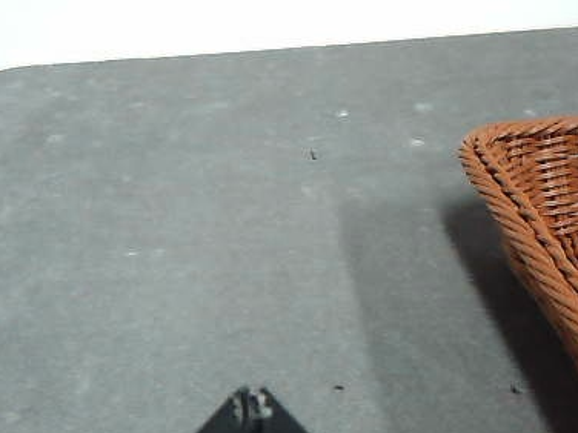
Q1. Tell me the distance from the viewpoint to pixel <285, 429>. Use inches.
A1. 4.3 in

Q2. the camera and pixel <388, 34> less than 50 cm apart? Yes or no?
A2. No

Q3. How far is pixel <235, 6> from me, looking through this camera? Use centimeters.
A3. 72.1 cm

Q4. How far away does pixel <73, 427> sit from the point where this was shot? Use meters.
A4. 0.282 m

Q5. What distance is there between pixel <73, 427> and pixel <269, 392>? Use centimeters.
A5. 8.4 cm

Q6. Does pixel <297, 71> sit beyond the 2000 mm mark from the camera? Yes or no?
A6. No

